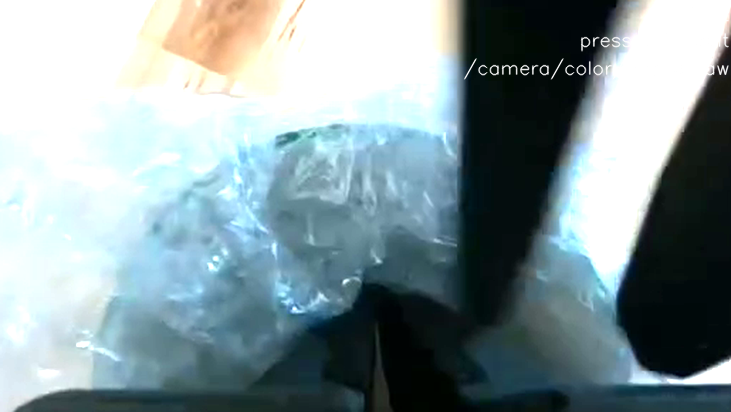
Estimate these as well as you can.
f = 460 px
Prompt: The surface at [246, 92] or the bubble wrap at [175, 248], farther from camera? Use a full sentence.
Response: As for the surface at [246, 92] and the bubble wrap at [175, 248], the farther away is the surface at [246, 92].

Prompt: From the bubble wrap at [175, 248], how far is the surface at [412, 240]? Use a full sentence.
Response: Between the bubble wrap at [175, 248] and the surface at [412, 240], the distance is 7 centimeters.

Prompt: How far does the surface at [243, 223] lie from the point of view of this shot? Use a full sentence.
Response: The distance from the camera to the surface at [243, 223] is 13 centimeters.

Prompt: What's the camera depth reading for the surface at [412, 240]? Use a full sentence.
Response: In this image, the depth of the surface at [412, 240] is roughly 13 centimeters.

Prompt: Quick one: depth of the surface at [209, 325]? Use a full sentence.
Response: The photo places the surface at [209, 325] at a depth of 12 centimeters.

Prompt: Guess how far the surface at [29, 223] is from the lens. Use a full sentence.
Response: The camera sees the surface at [29, 223] at a depth of 14 centimeters.

